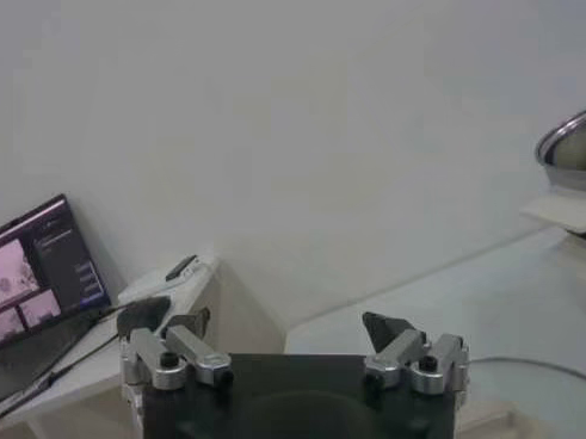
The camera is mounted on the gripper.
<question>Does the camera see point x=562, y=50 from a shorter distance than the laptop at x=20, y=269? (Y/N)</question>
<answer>Y</answer>
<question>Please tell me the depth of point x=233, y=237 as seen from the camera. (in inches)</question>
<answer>30.3</answer>
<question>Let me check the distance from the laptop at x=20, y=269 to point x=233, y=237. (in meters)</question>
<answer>0.473</answer>
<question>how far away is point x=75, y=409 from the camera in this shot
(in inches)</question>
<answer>36.1</answer>
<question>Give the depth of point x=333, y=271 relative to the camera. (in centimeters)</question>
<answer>76.8</answer>
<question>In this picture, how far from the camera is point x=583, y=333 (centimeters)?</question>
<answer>47.4</answer>
